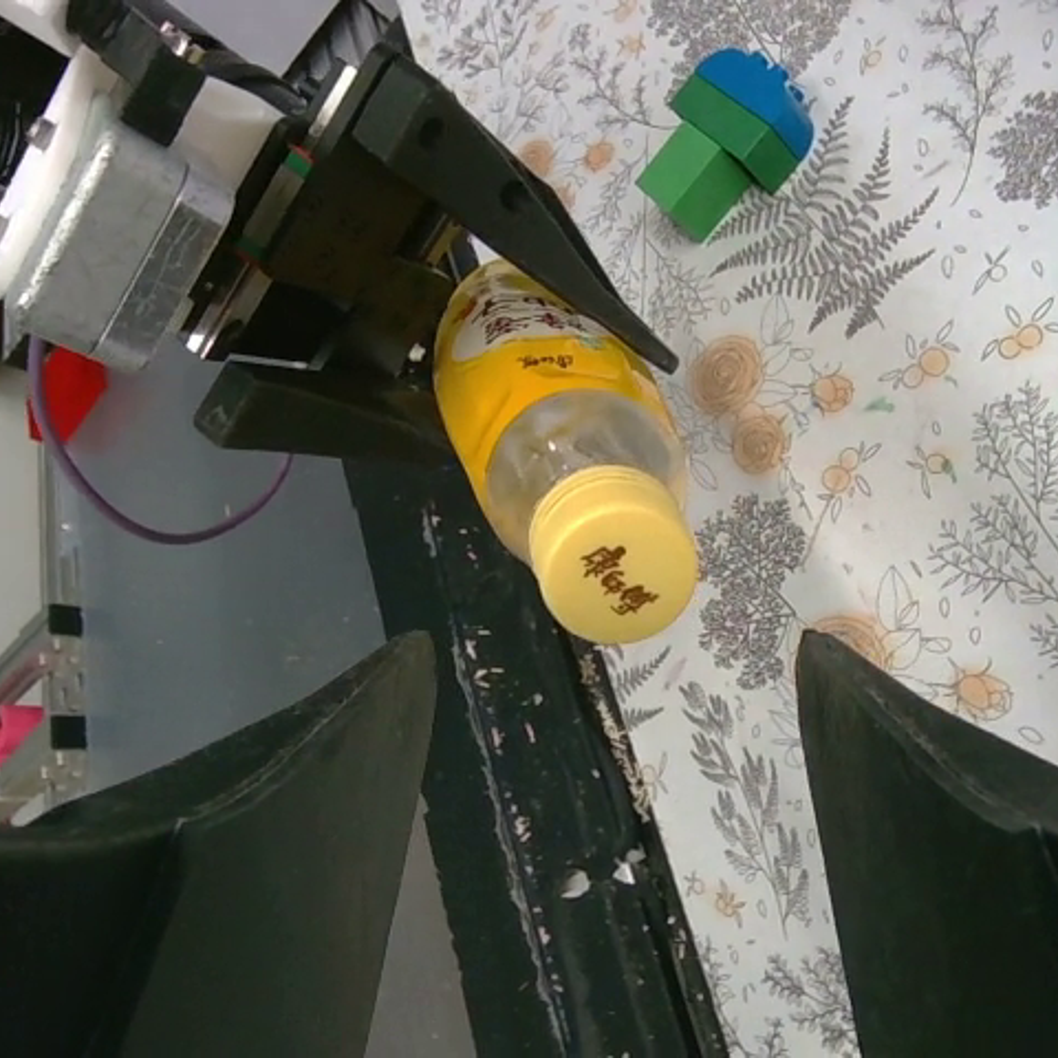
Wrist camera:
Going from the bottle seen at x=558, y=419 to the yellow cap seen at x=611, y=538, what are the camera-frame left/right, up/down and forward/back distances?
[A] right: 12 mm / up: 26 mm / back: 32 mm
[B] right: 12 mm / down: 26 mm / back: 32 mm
[B]

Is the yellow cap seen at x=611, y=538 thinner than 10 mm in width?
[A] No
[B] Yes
[A]

